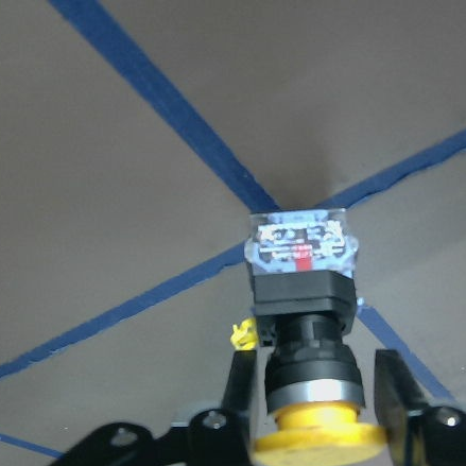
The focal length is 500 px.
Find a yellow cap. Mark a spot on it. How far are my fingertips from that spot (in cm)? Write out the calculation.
Where the fingertips would meet: pixel (317, 373), depth: about 15.9 cm
Yellow cap: pixel (321, 434), depth: about 13.1 cm
Forward = object depth - fingertip depth = 13.1 - 15.9 = -2.8 cm
Right of the fingertips: about -0.1 cm
Down from the fingertips: about 0.9 cm
Distance = sqrt(forward^2 + right^2 + down^2) = sqrt((-2.8)^2 + (-0.1)^2 + 0.9^2) = 2.9 cm
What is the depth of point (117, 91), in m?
0.143
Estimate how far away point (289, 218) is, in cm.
16.4
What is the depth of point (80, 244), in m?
0.188
